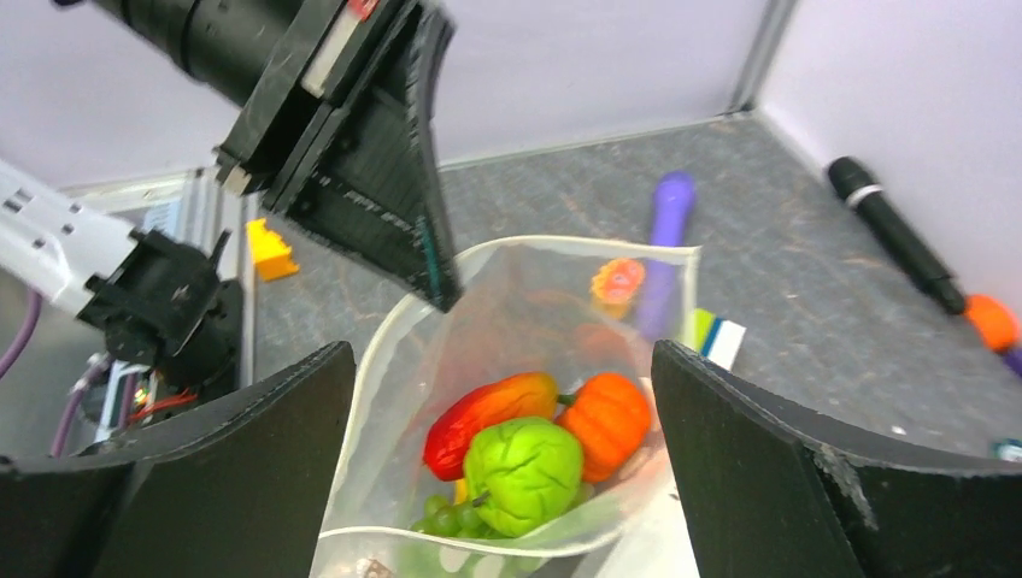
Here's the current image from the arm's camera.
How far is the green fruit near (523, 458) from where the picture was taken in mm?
292
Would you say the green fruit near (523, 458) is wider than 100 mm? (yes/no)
No.
